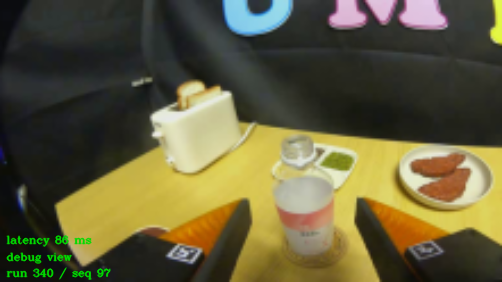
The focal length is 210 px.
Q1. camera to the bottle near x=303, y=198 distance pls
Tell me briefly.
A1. 16.1 cm from the camera.

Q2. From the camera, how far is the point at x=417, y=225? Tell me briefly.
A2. Looks like 8.2 cm.

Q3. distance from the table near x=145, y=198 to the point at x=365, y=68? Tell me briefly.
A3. 67.2 cm or so.

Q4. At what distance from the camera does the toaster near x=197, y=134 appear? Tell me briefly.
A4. It's roughly 46.5 cm from the lens.

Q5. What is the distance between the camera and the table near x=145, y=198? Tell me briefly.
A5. I'd estimate 43.2 cm.

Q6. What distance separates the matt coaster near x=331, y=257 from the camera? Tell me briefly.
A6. Estimated at 20.9 cm.

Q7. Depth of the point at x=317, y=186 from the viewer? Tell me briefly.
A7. 16.1 cm from the camera.

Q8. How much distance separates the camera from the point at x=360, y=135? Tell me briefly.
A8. About 57.2 cm from the camera.

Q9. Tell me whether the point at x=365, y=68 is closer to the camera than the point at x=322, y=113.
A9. yes

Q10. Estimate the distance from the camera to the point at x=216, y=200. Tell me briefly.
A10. About 39.1 cm.

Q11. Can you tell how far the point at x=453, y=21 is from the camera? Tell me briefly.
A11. Its depth is about 25.3 cm.

